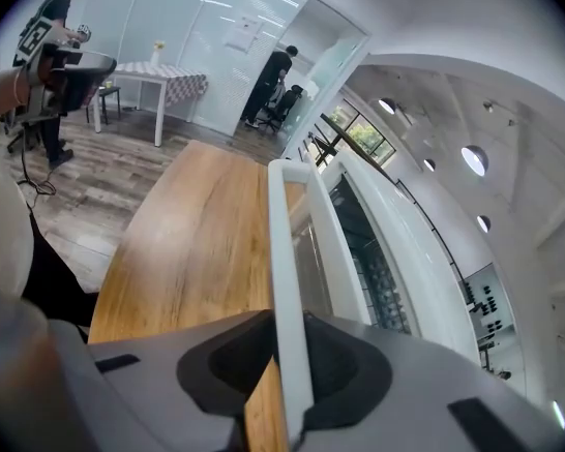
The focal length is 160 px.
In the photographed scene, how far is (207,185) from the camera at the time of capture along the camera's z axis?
1.319ft

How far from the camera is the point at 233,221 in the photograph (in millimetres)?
376

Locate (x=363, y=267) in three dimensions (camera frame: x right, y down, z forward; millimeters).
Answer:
(212, 107, 369)

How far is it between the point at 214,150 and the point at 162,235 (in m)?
0.375

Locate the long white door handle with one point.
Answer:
(280, 243)

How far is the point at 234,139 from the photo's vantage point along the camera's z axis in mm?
2315

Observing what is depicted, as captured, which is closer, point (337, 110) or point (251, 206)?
point (251, 206)

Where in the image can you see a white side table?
(153, 76)

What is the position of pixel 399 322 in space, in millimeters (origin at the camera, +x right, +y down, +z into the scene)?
(249, 202, 248)

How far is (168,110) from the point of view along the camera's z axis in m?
1.820

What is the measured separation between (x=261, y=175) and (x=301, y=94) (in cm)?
313.3

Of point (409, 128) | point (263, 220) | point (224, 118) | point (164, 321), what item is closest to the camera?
point (164, 321)

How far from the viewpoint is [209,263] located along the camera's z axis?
28.9 centimetres

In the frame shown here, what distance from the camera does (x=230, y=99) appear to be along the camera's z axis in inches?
74.84

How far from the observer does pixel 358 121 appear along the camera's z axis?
4678 millimetres

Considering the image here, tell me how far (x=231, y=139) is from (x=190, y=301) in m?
2.621

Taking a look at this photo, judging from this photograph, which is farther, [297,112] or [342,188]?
[297,112]

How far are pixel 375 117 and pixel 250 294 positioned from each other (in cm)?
623.3

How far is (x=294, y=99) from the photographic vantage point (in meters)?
2.680
